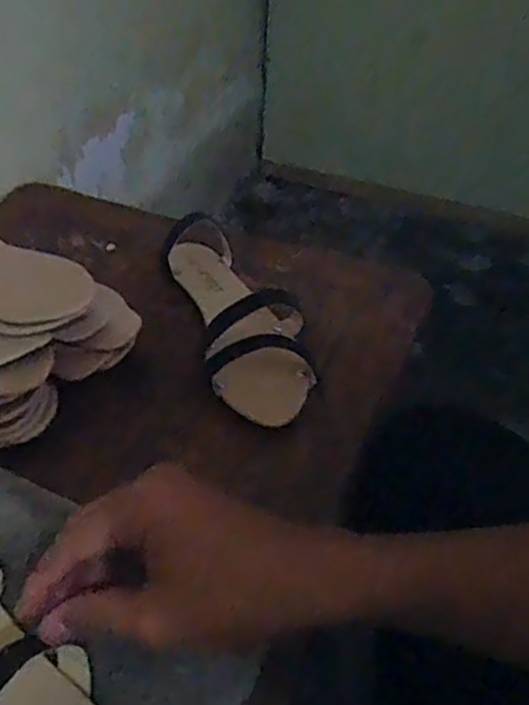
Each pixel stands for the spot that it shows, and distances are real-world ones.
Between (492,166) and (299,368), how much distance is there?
0.955 meters

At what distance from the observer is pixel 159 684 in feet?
1.239

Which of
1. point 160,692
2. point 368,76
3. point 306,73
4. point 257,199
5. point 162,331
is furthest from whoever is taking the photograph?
point 257,199

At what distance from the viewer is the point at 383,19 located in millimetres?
845

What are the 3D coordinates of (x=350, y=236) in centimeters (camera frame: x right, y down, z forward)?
(18.0, -24.4, 145.7)

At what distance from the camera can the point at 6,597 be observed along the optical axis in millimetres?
397

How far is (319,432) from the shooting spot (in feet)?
1.693

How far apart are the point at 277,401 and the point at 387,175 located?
1.042m

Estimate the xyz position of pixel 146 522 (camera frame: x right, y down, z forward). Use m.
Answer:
(-0.054, 0.077, 0.319)

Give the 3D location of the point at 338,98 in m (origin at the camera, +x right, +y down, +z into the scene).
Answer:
(0.130, -0.445, 1.203)

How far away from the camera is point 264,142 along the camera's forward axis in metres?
1.338

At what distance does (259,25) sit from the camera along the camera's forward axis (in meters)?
1.103

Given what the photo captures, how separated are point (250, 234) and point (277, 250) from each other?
6.4 cm

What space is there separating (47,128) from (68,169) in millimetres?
58

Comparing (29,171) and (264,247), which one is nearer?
(29,171)

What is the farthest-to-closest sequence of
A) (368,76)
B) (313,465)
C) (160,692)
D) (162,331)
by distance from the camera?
(368,76) > (162,331) > (313,465) > (160,692)

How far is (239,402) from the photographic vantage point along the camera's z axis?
0.514 meters

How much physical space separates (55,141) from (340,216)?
2.534 ft

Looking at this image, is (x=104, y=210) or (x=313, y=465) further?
(x=104, y=210)

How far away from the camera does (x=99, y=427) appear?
1.673 ft

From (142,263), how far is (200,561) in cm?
37.3

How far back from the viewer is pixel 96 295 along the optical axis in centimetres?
53.4

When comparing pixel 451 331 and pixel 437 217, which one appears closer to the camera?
pixel 451 331
